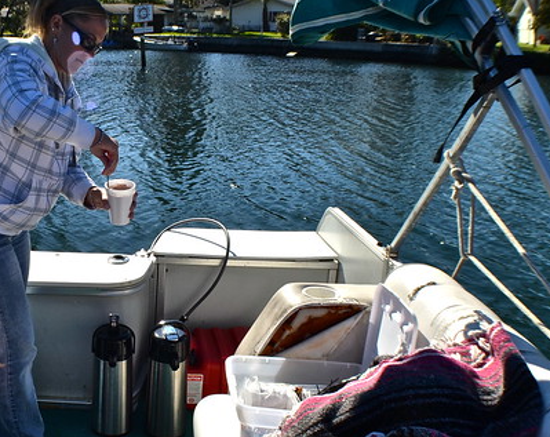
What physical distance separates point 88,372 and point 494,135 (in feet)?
53.7

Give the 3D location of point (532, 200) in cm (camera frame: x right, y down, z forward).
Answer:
(500, -36, 1257)

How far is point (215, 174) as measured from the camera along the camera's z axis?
13705 millimetres

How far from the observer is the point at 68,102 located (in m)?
2.46

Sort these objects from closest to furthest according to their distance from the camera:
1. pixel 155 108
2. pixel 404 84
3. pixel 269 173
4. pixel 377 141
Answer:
1. pixel 269 173
2. pixel 377 141
3. pixel 155 108
4. pixel 404 84

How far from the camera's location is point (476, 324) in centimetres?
218

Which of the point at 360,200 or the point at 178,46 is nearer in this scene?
the point at 360,200

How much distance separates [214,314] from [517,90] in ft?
88.5

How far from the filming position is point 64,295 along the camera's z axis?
9.92 feet

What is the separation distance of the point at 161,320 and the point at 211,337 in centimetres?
29

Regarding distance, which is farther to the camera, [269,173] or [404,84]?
[404,84]

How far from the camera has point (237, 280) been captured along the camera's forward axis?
137 inches

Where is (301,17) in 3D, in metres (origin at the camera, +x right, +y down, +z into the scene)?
(0.11, -0.81, 2.49)

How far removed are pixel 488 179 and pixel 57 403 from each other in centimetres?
1212

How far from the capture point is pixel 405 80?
1167 inches

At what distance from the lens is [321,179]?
1335 centimetres

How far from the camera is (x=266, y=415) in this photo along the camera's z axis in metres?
2.21

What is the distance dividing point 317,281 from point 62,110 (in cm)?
197

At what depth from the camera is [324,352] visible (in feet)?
8.88

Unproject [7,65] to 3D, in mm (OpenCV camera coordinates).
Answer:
(-928, -532, 2054)

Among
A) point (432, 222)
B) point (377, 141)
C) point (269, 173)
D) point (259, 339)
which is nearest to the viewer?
point (259, 339)

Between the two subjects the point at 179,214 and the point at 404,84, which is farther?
the point at 404,84

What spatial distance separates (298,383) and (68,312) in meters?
1.27
